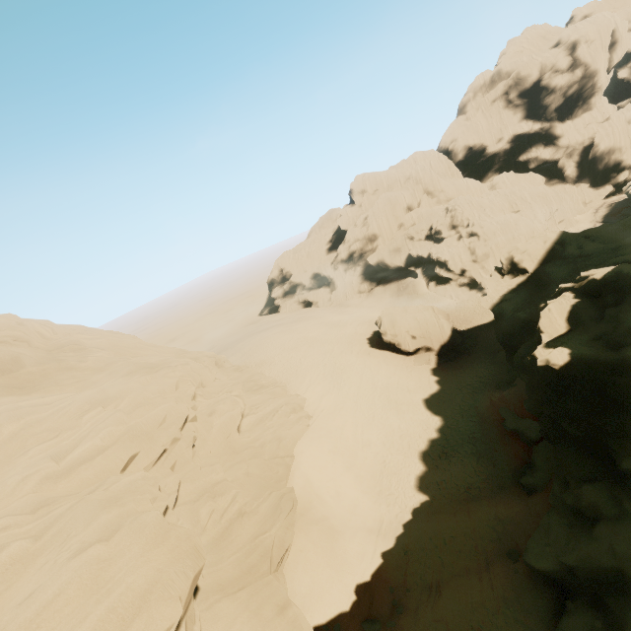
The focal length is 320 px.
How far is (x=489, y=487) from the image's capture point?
20.6 m

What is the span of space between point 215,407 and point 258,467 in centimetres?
489

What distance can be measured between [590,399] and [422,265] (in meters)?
52.2

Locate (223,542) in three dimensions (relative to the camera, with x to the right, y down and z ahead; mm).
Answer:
(-4104, 10118, 14047)

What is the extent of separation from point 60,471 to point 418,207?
81.5 meters

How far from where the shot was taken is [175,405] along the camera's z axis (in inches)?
711

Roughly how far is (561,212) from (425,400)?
63324 mm

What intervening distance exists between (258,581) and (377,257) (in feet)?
218

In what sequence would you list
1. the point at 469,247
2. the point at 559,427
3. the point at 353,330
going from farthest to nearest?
1. the point at 469,247
2. the point at 353,330
3. the point at 559,427

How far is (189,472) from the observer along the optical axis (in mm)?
16266

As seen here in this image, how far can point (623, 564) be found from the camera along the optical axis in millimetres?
11305

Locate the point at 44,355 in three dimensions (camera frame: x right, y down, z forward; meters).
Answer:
(-17.91, 2.64, 20.88)

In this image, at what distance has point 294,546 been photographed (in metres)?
16.5

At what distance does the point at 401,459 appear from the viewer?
24844mm

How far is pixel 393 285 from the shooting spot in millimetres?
67688

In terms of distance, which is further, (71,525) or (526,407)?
(526,407)

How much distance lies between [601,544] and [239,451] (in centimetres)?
1835

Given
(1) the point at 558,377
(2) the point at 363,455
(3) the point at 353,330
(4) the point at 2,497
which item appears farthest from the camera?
(3) the point at 353,330

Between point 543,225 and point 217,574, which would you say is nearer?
point 217,574

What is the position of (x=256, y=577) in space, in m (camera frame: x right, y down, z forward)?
(-2.32, 10.35, 12.47)

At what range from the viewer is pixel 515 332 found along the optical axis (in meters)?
23.3

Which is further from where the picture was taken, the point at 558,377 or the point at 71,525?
the point at 558,377

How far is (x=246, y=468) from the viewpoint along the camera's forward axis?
1906cm
